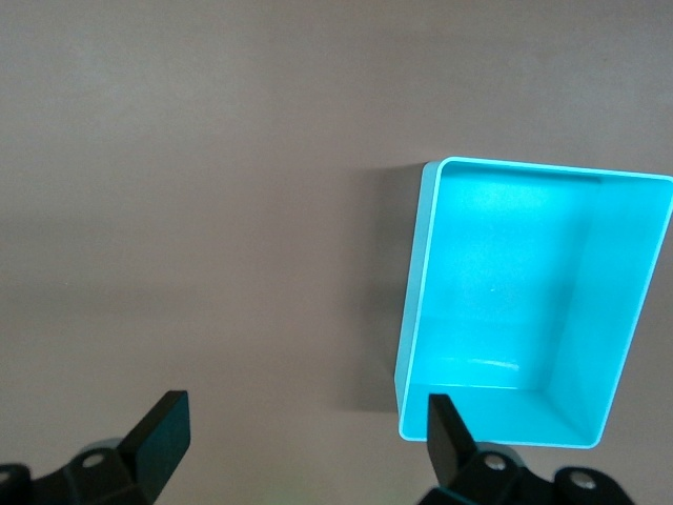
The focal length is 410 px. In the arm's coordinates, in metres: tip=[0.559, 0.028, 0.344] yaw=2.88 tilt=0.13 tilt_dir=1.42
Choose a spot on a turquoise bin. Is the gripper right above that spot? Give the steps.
Turquoise bin: pixel (533, 257)
Spot straight below the gripper: (322, 232)
Offset right in the image ≈ 0.268 m
Offset up in the image ≈ -0.036 m
Image right, in the arm's axes = (cos(yaw), sin(yaw)) = (cos(2.88), sin(2.88)) = (-0.966, 0.259)
Image up, in the arm's axes = (-sin(yaw), cos(yaw)) = (-0.259, -0.966)
Move = offset right · image right + offset up · image up = 0.268 · (-0.966, 0.259) + (-0.036) · (-0.259, -0.966) = (-0.250, 0.104) m
Target = tip + move = (0.559, 0.028) + (-0.250, 0.104) = (0.309, 0.132) m
Length of the move = √((-0.250)² + 0.104²) = 0.271 m
Lined up (within 0.02 m)? 0.271 ≥ 0.02, so no
